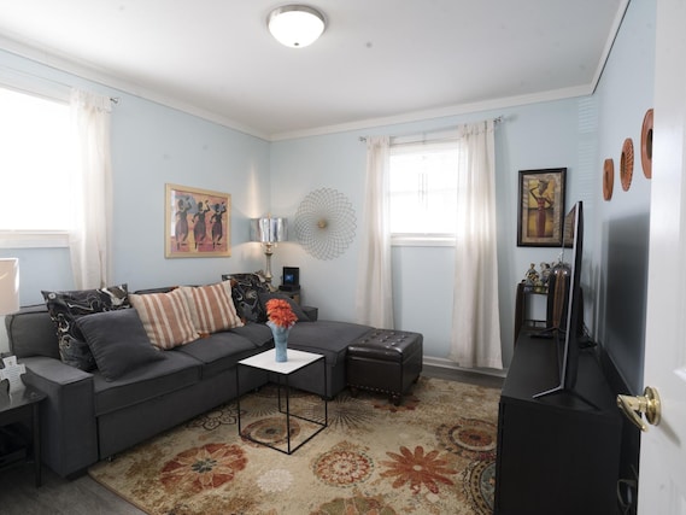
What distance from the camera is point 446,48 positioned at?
2716 millimetres

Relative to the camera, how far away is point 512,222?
3.70 meters

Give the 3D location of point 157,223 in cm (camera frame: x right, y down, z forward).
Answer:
(-174, -32, 349)

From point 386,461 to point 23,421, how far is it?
200 cm

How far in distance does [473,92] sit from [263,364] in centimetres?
297

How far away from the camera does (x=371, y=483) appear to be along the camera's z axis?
204cm

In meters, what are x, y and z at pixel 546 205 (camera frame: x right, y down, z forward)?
(1.85, -0.47, 3.55)

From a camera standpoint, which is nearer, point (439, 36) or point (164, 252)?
point (439, 36)

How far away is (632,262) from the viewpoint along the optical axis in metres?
1.91

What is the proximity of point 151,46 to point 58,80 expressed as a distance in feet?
2.65

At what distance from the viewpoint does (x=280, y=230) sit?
4.43 meters

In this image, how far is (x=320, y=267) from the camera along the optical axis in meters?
4.68

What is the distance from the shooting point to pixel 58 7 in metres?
2.13

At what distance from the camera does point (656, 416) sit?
2.50 ft

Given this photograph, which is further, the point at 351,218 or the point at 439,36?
the point at 351,218

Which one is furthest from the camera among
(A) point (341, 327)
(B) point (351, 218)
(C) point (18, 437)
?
(B) point (351, 218)

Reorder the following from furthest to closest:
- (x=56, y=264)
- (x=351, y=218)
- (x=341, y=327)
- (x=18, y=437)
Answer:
(x=351, y=218) > (x=341, y=327) > (x=56, y=264) > (x=18, y=437)

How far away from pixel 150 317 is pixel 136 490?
1204 millimetres

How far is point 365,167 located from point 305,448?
2978 mm

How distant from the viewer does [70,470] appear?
1.95 meters

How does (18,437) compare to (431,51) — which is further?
(431,51)

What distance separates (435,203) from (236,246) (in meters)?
2.29

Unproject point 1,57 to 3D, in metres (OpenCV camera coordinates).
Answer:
(-2.27, -1.33, 2.44)
